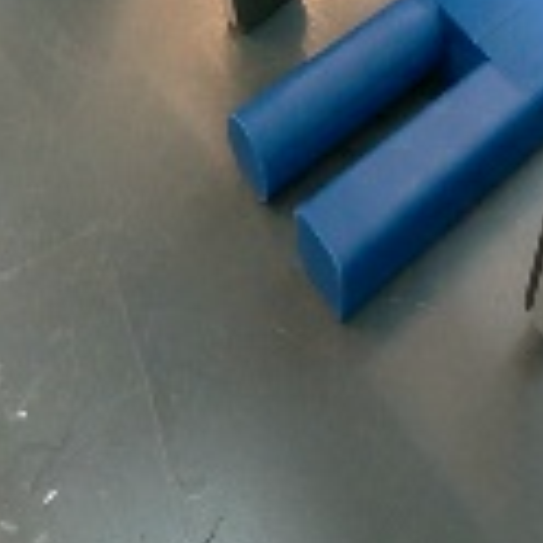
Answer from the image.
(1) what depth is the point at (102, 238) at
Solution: About 146 millimeters from the camera.
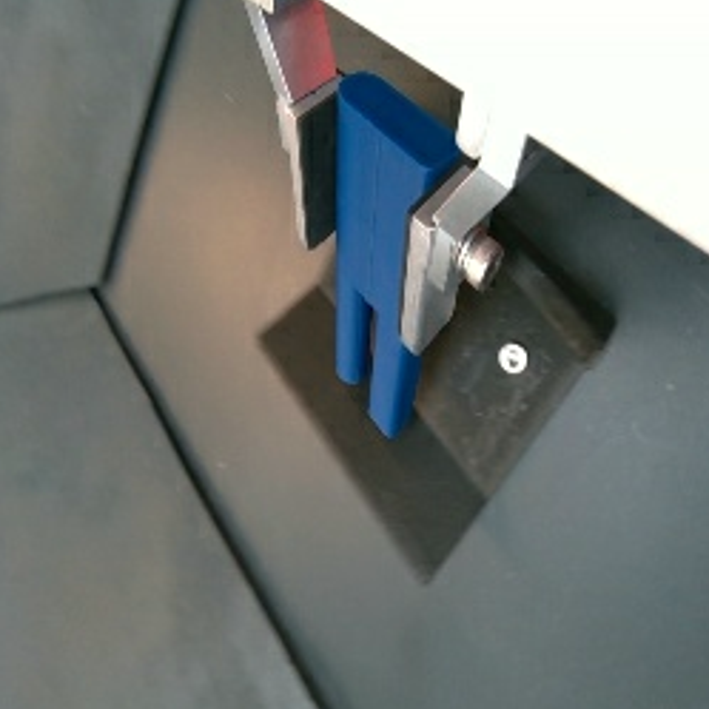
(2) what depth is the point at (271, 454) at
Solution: About 277 millimeters from the camera.
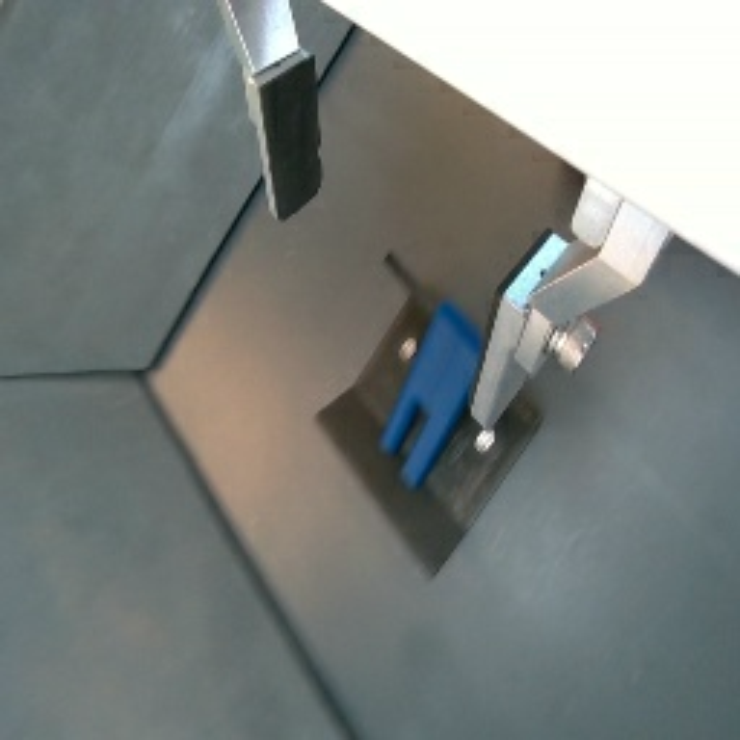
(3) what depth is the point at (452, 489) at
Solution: About 324 millimeters from the camera.
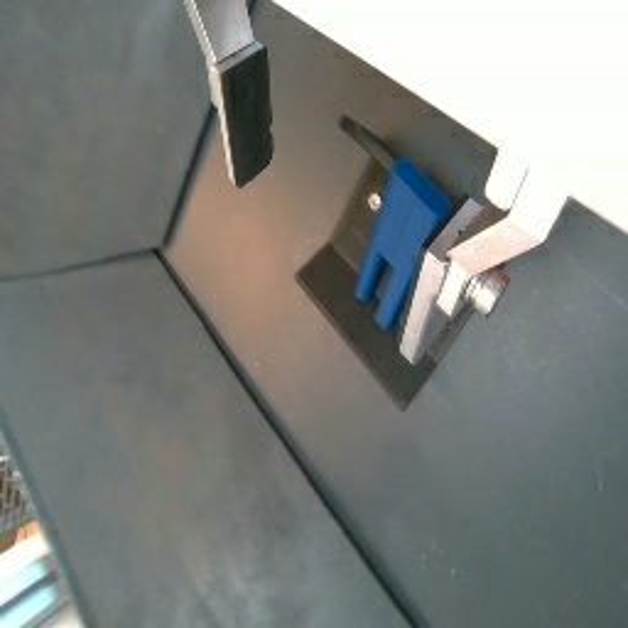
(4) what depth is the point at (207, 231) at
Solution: About 415 millimeters from the camera.
